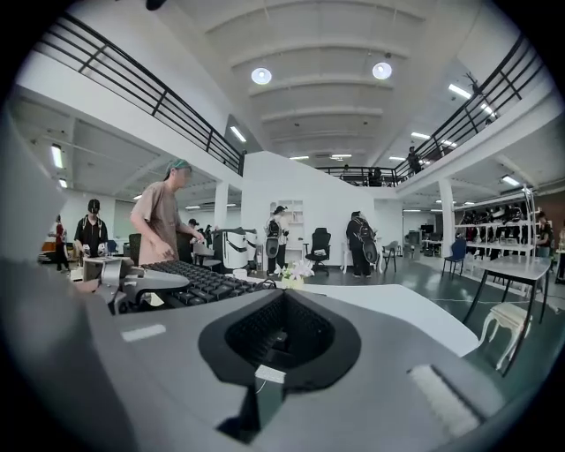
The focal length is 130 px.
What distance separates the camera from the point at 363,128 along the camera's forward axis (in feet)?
13.992

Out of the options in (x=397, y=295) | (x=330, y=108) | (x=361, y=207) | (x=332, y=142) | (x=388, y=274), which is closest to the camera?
(x=397, y=295)

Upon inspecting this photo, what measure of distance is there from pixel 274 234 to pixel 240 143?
480.7cm

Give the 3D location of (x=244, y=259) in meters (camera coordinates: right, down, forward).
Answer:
(-0.851, 0.723, 2.650)

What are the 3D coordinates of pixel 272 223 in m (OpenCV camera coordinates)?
(-0.262, -0.012, 2.720)

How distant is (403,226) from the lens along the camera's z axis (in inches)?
167.97

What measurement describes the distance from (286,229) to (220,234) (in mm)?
1346

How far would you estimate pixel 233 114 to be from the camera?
3.199m

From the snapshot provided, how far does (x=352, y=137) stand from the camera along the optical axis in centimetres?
488.0

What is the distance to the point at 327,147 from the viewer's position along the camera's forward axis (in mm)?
5857

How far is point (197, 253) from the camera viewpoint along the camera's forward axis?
1928 millimetres

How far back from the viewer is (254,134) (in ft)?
14.181

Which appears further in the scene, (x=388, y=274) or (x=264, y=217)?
(x=264, y=217)

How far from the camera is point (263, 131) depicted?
16.048 feet

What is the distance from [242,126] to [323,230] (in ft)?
13.940

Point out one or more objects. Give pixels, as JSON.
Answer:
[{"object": "keyboard", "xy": [198, 281]}]

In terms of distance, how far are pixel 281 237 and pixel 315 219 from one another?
3.448 ft

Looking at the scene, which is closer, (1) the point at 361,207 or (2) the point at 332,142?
(1) the point at 361,207
